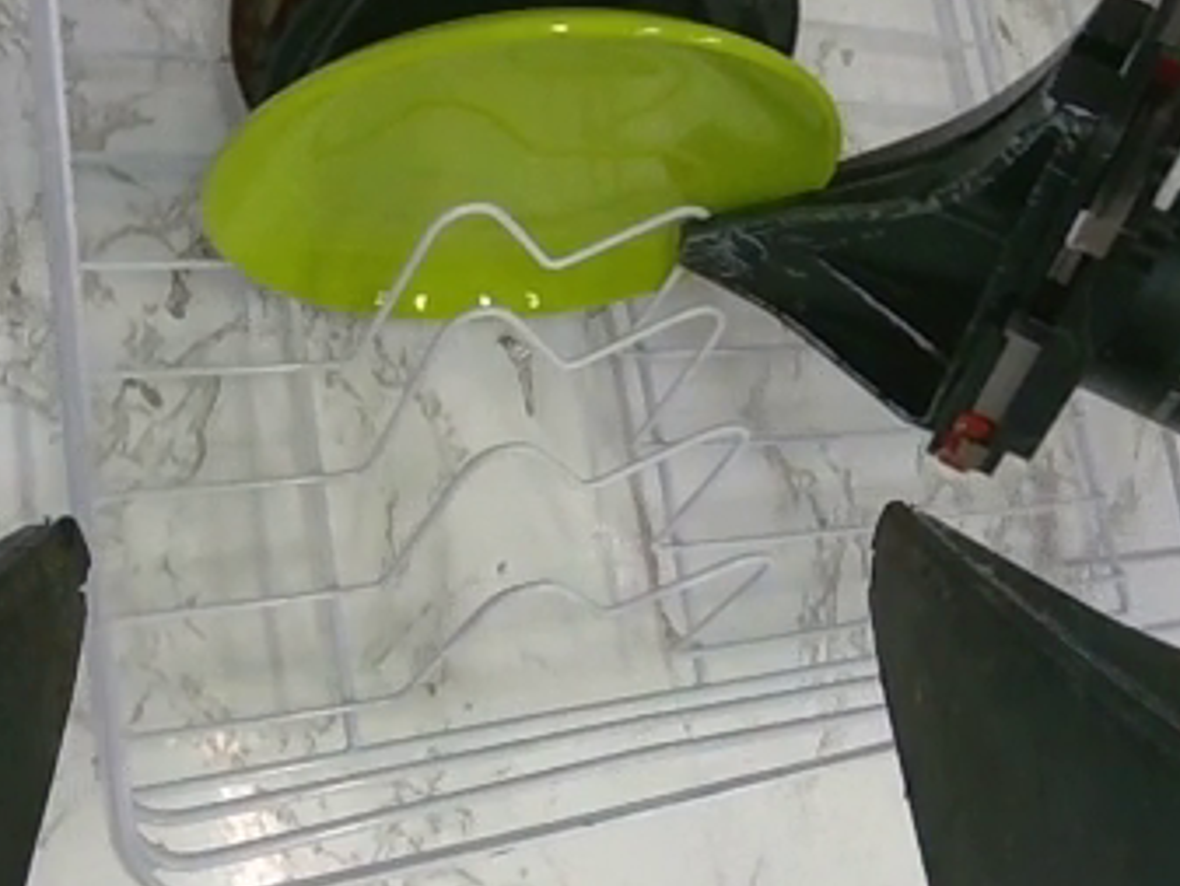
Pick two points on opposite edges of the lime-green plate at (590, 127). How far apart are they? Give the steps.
Real size ≈ 14.6 cm
Edge pixels: (209, 178), (839, 145)
Apparent size = √((839 − 209)² + (178 − 145)²) = 631 px
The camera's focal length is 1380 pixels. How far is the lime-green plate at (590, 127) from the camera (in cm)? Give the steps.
Distance = focal length × real size ÷ apparent size = 1380 × 14.6 ÷ 631 = 31.9 cm
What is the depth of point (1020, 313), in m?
0.29
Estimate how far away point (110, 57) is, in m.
0.39
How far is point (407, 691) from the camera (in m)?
0.39
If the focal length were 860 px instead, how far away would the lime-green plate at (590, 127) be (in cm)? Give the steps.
Distance = focal length × real size ÷ apparent size = 860 × 14.6 ÷ 631 = 19.9 cm
